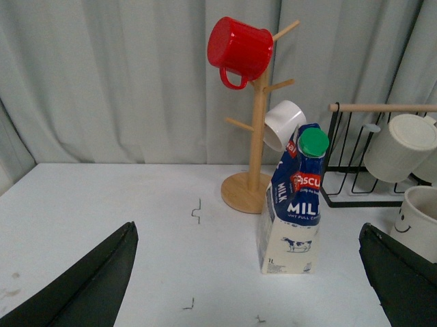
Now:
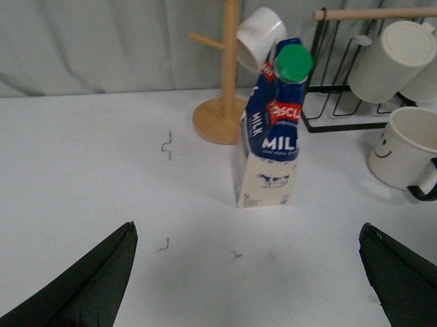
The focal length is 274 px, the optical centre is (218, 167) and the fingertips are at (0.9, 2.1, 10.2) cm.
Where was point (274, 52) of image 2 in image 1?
[297, 134]
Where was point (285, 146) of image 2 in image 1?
[308, 211]
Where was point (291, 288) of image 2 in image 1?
out of view
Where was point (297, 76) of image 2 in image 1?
[317, 152]
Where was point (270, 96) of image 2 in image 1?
[293, 168]
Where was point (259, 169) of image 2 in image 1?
[283, 233]
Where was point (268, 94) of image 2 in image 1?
[291, 167]
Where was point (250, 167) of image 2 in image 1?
[276, 231]
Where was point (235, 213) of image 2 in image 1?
[259, 278]
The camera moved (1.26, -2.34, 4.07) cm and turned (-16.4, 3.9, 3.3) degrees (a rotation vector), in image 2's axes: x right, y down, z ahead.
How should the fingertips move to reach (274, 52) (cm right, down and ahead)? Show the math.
In image 1: (297, 134)
Lens distortion: small
With the camera's turn undone = (297, 134) rotated by (16.4, -3.9, -3.3) degrees = (278, 46)
Disparity in y = 46 - 52 = -6 px, too small to triangulate
Depth ≈ 24.6 cm
Right of the camera = (x - centre x) · depth / focal length = (274 - 218) · 24.6 / 274 = 5.0 cm
Down from the camera = (y - centre y) · depth / focal length = (52 - 167) · 24.6 / 274 = -10.3 cm
From the fingertips = (right, down, depth) - fingertips = (5.0, -10.3, 24.6) - (0.9, 2.1, 10.2) = (4.1, -12.4, 14.4) cm
If I closed now, would that point be between the fingertips? no
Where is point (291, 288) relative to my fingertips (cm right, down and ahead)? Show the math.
In image 1: out of view, so can't triangulate
Depth ≈ 29.9 cm
Right of the camera ≈ 8.1 cm
Down from the camera ≈ 13.4 cm
From the fingertips = (right, down, depth) - fingertips = (8.1, 13.4, 29.9) - (0.9, 2.1, 10.2) = (7.2, 11.3, 19.7) cm
If I closed now, would that point be between the fingertips? no
